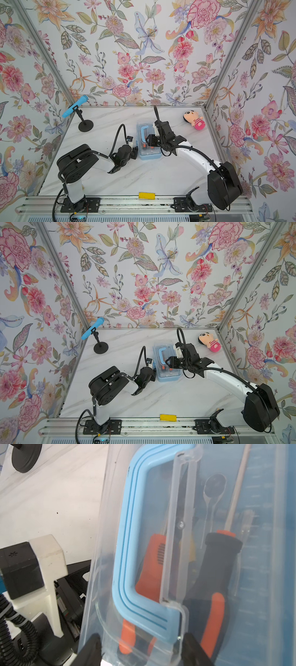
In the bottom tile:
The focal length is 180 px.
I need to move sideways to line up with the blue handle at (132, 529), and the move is 4 mm to the left.
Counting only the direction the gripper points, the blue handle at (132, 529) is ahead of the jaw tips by 59 mm.
